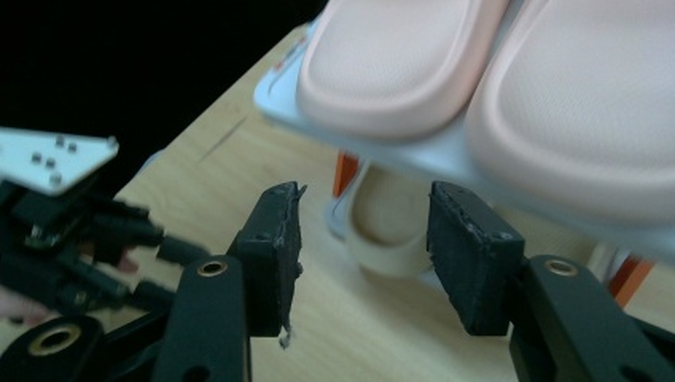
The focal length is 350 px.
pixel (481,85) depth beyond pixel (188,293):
11 centimetres.
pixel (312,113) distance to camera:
19 centimetres.
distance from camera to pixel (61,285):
21 centimetres.
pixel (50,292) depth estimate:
21 centimetres.
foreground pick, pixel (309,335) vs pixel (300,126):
Pixel (300,126).
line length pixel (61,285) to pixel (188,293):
21 centimetres.
